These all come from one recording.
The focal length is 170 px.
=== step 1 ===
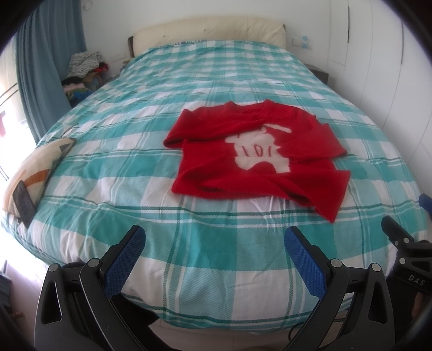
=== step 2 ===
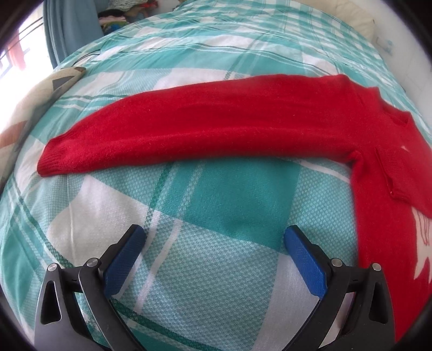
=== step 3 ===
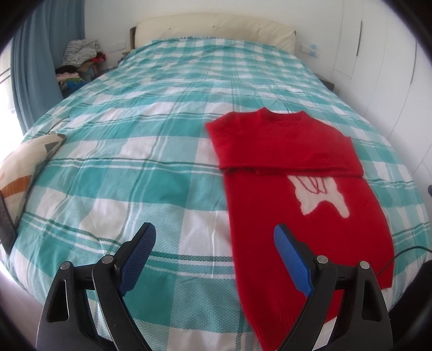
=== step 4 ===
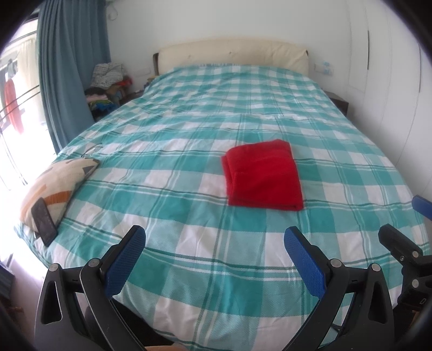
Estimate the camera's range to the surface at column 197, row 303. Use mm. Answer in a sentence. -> I'd estimate 221 mm.
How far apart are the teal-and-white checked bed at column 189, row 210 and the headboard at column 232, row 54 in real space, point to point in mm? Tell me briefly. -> roughly 1639 mm
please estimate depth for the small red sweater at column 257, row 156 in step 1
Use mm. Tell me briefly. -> Roughly 347 mm.
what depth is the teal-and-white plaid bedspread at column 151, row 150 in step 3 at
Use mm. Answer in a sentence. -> The camera is 325 mm from the teal-and-white plaid bedspread at column 151, row 150 in step 3.
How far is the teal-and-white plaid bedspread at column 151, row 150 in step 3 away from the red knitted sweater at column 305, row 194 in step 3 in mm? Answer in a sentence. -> They're about 305 mm apart.
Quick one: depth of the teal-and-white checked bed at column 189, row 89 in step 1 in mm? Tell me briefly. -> 669 mm, roughly.
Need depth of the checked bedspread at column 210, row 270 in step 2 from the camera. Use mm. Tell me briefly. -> Maybe 80 mm.
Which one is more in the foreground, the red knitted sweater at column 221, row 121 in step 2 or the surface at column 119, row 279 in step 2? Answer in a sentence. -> That's the surface at column 119, row 279 in step 2.
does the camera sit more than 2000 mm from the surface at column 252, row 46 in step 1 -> No.
